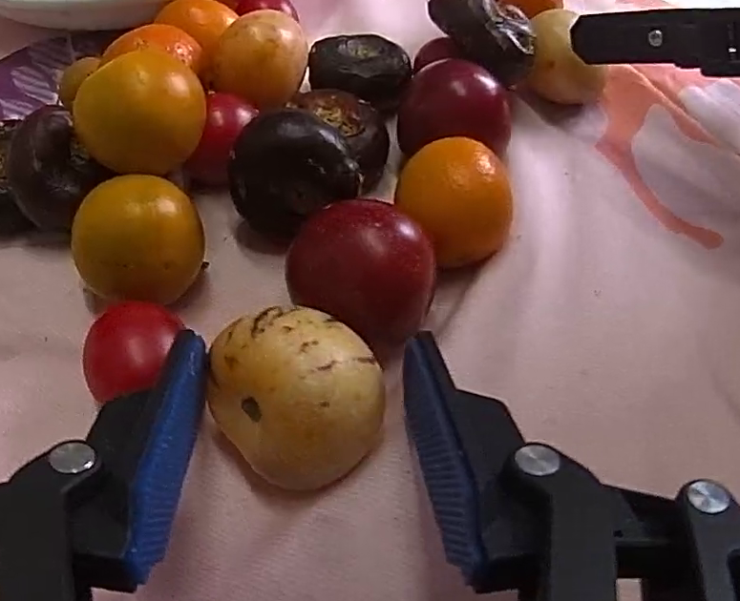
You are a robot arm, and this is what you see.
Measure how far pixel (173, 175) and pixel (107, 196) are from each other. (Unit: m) 0.030 meters
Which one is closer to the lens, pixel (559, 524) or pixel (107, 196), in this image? pixel (559, 524)
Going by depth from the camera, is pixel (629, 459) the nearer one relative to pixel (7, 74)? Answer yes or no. yes
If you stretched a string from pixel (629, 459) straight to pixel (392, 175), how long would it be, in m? 0.119 meters
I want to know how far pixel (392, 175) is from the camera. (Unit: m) 0.196 meters
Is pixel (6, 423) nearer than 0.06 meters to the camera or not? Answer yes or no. no
